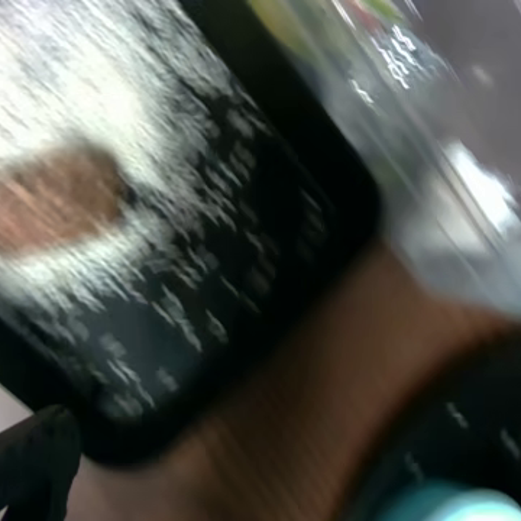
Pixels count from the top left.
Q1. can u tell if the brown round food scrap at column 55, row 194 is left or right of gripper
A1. Left

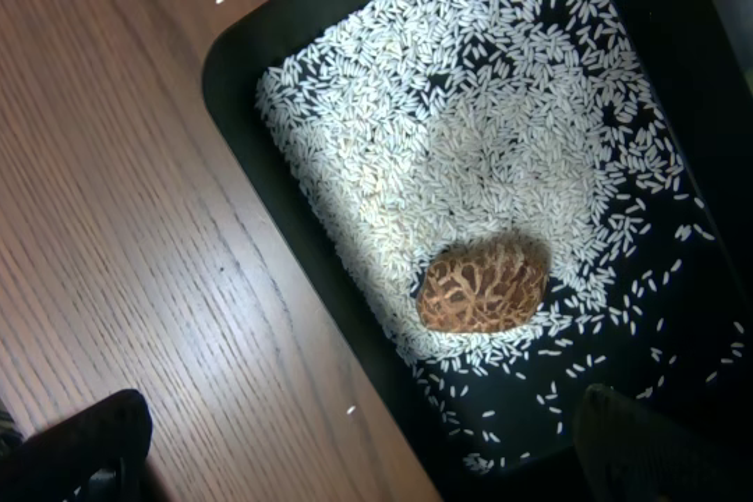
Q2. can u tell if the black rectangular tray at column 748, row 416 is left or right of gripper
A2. Right

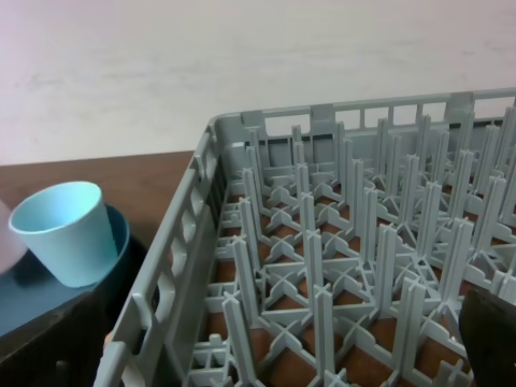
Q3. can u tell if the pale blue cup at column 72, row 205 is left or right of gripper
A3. Left

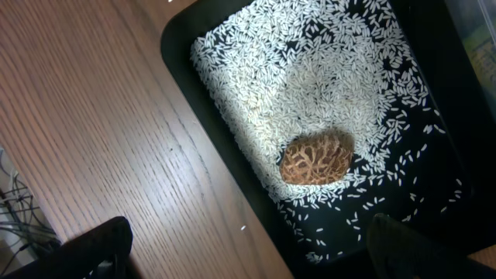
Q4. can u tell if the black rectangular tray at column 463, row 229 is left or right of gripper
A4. Right

